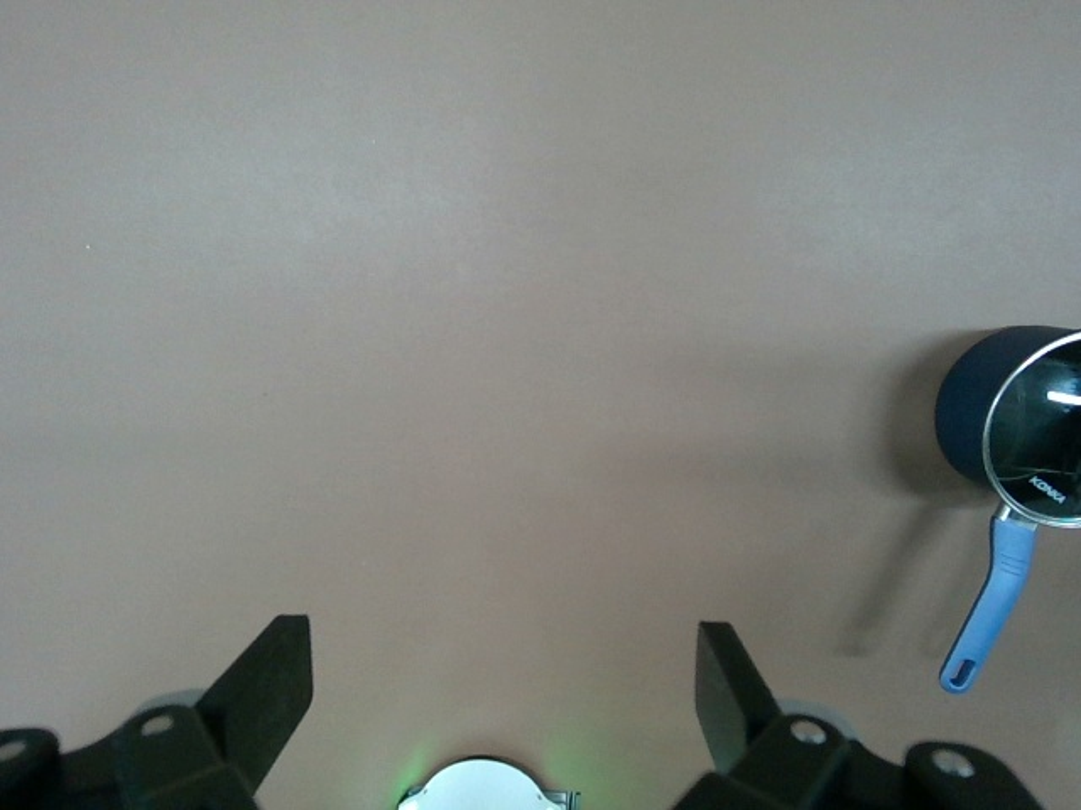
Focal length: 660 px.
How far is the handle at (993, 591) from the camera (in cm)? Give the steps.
Real size ≈ 16.5 cm
Edges: (960, 692), (1018, 521)
Size in pixels = √((1018 - 960)² + (692 - 521)²) = 181 px
Distance from the camera = focal length × real size / size in pixels = 660 × 16.5 / 181 = 60.2 cm
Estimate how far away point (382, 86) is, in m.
0.571
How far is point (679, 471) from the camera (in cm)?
64.4
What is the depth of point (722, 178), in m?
0.585
